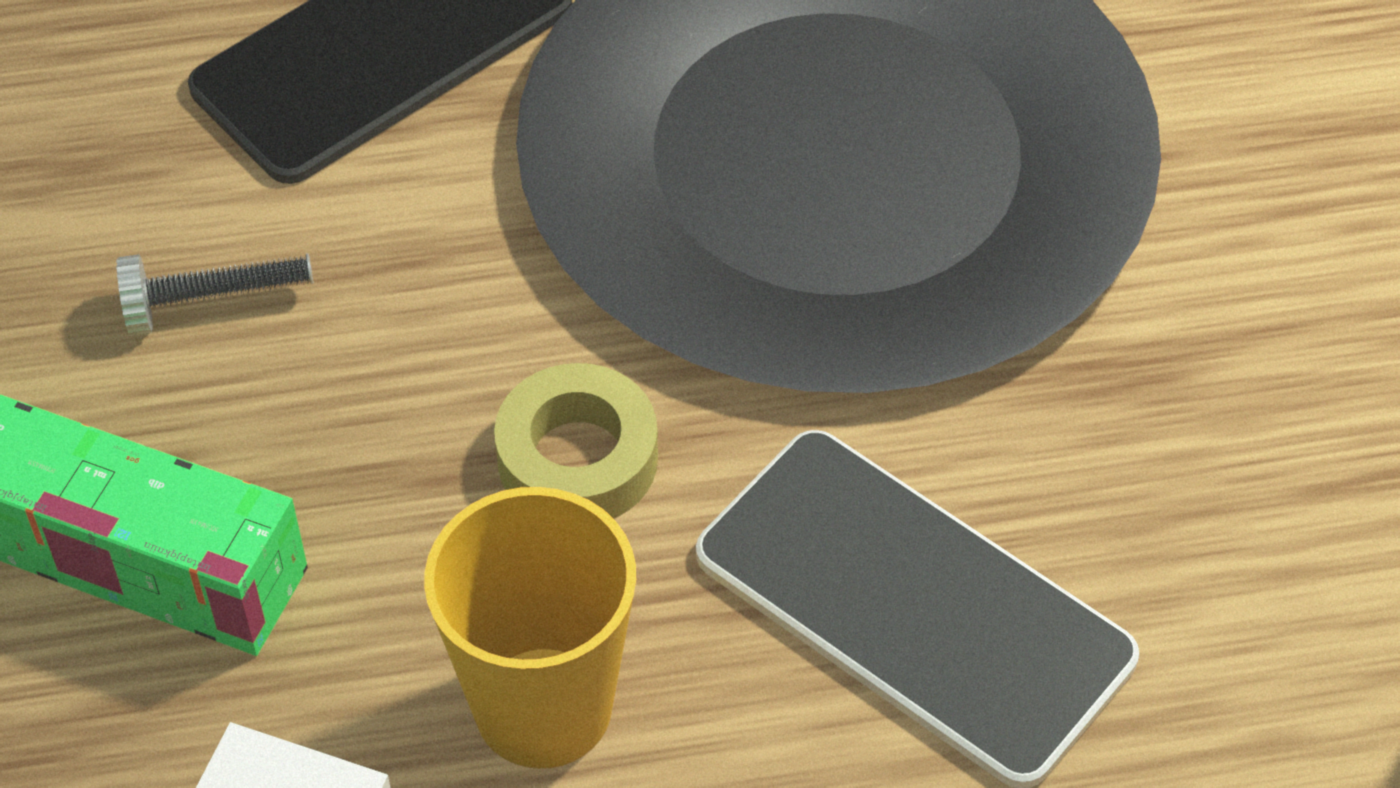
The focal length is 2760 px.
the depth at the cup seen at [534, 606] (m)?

0.915 meters

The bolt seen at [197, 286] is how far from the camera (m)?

1.006 meters

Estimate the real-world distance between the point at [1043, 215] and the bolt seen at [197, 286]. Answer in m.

0.315 meters

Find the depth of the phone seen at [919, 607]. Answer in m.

0.937 meters

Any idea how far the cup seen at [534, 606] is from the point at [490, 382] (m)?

0.116 meters

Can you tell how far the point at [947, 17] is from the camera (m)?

1.094 meters

